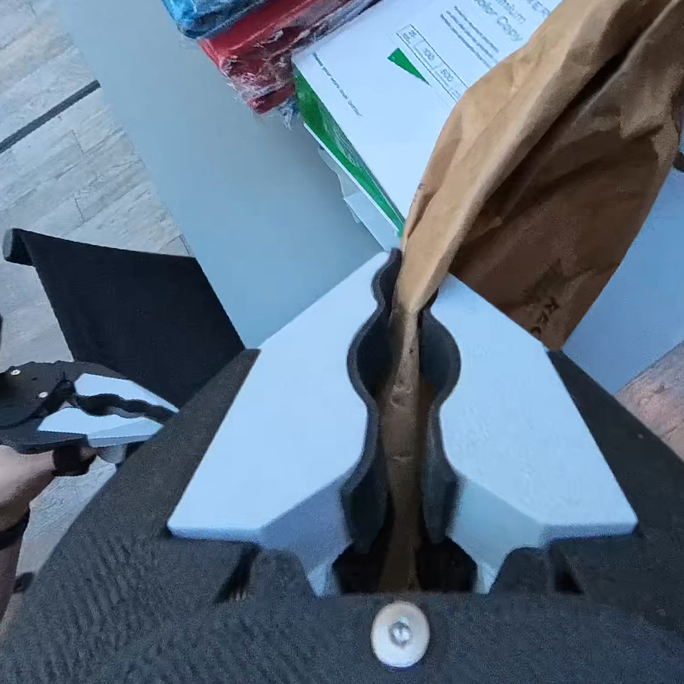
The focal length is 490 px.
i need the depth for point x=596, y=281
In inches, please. 5.7
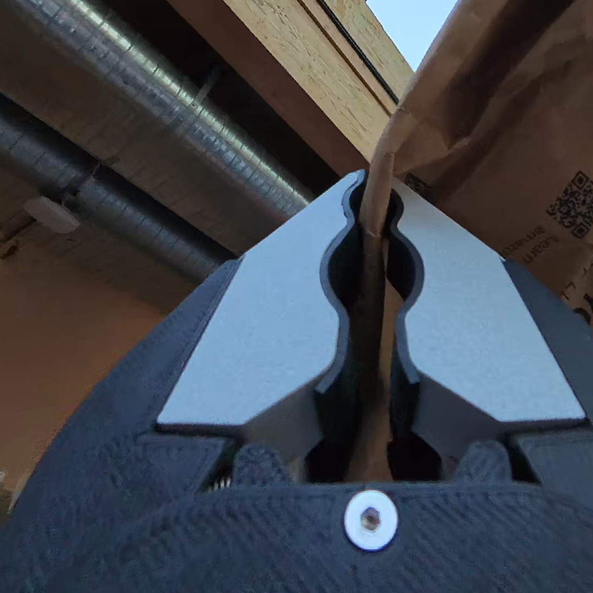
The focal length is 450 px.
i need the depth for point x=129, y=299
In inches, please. 201.2
